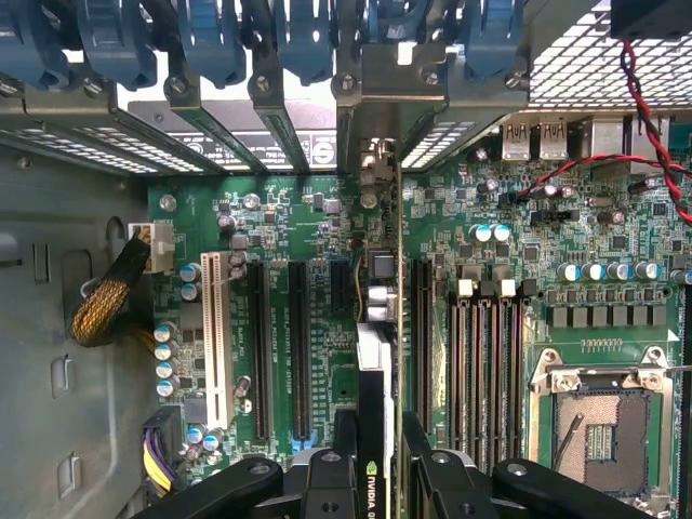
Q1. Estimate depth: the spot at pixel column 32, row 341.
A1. 0.143 meters

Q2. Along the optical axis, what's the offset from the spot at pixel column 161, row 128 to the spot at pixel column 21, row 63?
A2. -0.035 meters

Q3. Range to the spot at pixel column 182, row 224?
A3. 0.213 meters

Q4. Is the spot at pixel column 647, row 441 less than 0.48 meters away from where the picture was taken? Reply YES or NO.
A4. YES

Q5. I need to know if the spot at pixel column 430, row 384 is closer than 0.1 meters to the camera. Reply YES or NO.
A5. NO

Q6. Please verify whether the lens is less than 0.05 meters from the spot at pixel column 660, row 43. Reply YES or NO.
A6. NO

